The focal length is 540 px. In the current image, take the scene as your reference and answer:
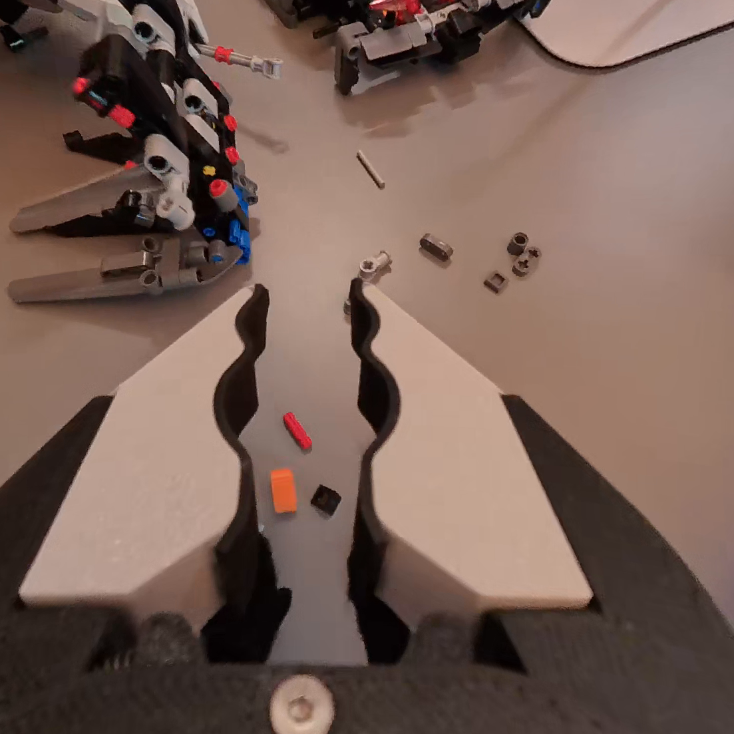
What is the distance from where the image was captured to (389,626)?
7.46 inches

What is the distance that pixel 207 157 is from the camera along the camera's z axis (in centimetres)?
16.8

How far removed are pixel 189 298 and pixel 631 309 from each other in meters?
0.192

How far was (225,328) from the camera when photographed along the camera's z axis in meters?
0.108

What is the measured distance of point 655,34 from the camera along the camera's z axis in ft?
1.013

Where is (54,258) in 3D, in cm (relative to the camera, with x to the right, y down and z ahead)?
(-14.5, -5.1, 23.2)

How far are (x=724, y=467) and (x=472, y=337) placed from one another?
10.3 cm

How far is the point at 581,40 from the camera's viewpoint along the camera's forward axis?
0.305 meters

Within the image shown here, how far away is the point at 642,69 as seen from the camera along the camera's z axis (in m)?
0.303

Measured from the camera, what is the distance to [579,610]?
2.64 inches

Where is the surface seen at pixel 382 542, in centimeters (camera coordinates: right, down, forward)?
(0.2, 2.3, 7.3)

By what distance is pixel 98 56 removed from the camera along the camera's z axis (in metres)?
0.123

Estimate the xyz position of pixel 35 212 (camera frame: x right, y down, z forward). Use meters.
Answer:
(-0.155, -0.073, 0.231)

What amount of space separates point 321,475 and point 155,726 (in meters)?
0.159

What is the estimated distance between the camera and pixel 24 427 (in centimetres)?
20.2
